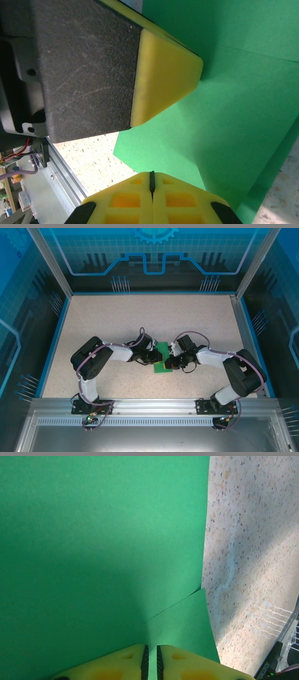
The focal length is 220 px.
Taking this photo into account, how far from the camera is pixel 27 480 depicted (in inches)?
1.88

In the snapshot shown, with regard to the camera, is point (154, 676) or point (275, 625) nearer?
point (154, 676)

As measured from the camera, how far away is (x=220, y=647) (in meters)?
0.171

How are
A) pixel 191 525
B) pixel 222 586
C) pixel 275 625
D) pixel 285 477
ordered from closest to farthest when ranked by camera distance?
pixel 191 525 → pixel 222 586 → pixel 285 477 → pixel 275 625

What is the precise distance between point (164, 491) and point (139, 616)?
49mm

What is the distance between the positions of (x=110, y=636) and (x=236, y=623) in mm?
146

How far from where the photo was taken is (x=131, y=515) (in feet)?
0.235

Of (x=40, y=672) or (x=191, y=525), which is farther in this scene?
(x=191, y=525)

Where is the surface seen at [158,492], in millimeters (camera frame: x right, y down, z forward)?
(3, -27, 78)

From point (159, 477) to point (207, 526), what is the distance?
43 mm

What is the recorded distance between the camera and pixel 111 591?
0.239 ft

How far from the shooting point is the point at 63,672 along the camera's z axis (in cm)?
6.5

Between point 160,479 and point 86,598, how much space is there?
4.8 centimetres

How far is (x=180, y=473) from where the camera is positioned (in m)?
0.085

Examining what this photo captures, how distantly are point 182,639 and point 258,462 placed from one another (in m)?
0.120

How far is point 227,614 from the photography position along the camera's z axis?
0.165 metres

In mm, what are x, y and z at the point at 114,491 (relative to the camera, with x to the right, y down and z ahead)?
(-10, -23, 65)

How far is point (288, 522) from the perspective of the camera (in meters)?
0.236

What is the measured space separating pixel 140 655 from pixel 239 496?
0.352ft

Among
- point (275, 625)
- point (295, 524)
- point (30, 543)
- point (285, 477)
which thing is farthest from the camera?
point (275, 625)

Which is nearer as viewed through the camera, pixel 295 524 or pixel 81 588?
pixel 81 588

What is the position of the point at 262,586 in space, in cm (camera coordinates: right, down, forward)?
(11.6, 1.9, 22.1)

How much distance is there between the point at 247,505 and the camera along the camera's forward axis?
0.141 metres
